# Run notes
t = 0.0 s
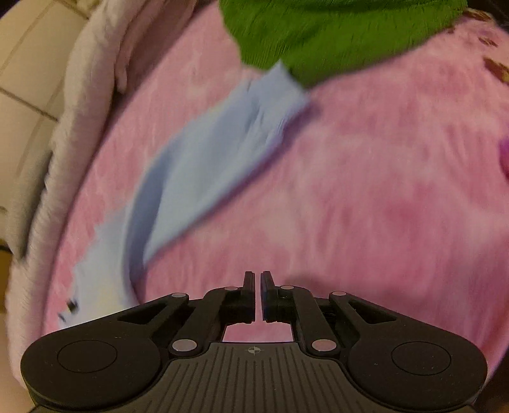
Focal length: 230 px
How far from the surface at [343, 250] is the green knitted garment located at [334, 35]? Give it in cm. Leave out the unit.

24.9

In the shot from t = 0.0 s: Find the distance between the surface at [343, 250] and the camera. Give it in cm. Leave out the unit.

16.5

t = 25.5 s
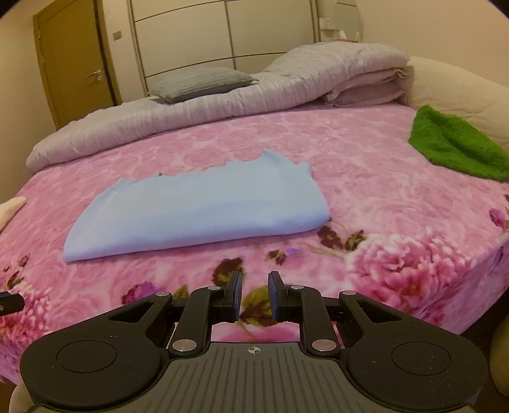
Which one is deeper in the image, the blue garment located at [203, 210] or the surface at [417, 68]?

surface at [417, 68]

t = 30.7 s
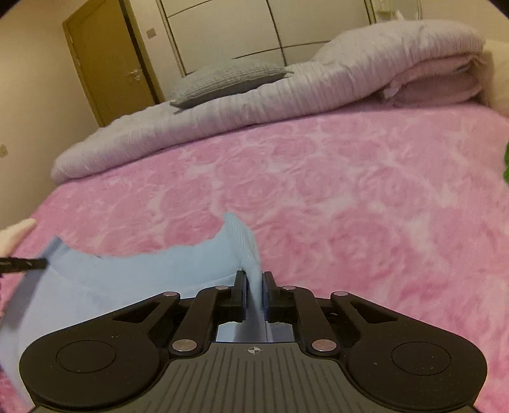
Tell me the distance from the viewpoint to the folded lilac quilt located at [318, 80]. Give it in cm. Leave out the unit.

52.8

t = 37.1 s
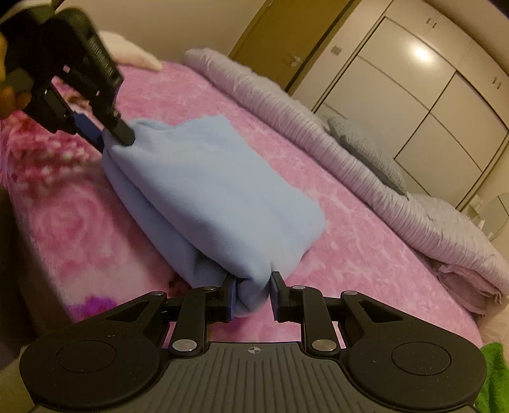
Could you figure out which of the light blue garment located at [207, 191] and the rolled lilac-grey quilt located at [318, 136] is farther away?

rolled lilac-grey quilt

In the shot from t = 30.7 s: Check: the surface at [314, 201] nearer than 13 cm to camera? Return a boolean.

False

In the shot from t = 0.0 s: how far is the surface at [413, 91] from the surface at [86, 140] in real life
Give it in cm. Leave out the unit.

69.2

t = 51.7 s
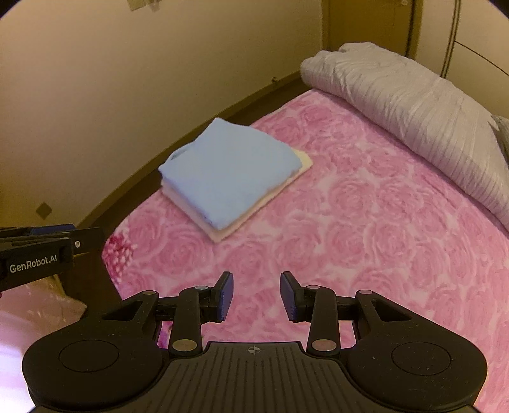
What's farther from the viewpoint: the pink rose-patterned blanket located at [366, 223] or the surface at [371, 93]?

surface at [371, 93]

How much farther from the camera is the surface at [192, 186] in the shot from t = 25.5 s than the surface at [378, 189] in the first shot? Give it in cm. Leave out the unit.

28.1

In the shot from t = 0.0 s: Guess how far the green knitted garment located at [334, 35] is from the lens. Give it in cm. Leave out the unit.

21.6

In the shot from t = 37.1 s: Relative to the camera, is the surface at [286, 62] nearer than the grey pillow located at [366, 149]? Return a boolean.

False

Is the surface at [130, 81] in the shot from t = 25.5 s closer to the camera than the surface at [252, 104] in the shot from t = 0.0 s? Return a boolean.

False

